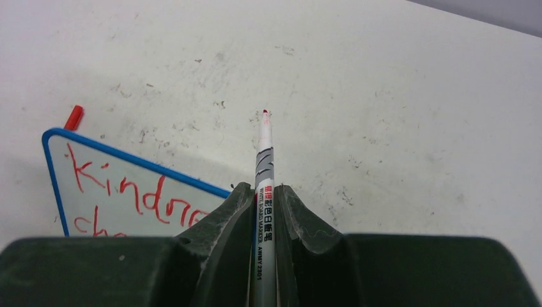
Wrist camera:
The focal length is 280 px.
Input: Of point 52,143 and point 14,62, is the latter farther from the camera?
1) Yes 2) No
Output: 1
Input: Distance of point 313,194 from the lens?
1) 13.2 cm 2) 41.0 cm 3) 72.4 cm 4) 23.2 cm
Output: 2
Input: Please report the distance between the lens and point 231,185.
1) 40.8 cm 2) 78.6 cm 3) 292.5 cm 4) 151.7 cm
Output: 1
